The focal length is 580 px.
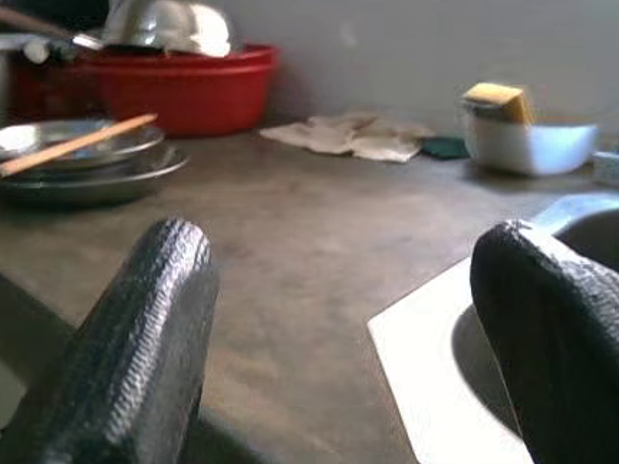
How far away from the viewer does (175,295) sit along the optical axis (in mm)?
75

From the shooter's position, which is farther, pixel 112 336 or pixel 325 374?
pixel 325 374

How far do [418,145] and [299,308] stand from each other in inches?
17.35

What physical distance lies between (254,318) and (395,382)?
8.8 centimetres

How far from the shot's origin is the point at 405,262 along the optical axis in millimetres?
390

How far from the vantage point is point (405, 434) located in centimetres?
22.9

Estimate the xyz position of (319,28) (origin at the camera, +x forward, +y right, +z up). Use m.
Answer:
(0.870, 0.017, 0.313)

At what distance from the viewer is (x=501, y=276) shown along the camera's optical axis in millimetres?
92

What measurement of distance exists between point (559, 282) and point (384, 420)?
0.17 meters

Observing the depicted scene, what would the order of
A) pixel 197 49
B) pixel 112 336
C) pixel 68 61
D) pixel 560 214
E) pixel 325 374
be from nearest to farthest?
pixel 112 336
pixel 325 374
pixel 560 214
pixel 197 49
pixel 68 61

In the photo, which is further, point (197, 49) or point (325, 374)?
point (197, 49)

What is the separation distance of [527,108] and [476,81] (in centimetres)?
17.5

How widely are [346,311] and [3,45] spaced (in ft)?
1.98

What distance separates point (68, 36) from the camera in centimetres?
67.9

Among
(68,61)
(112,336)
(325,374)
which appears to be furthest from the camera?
(68,61)

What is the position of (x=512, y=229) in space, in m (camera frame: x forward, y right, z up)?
(0.094, 0.033, 0.000)

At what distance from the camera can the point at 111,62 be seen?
727 mm

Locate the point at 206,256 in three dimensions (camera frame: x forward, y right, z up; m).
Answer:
(0.094, -0.017, -0.004)

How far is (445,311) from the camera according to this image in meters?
0.33

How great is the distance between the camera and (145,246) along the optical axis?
0.284ft

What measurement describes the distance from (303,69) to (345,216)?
0.49 meters

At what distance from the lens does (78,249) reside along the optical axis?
39.6 cm

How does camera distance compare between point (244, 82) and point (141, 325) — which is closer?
point (141, 325)
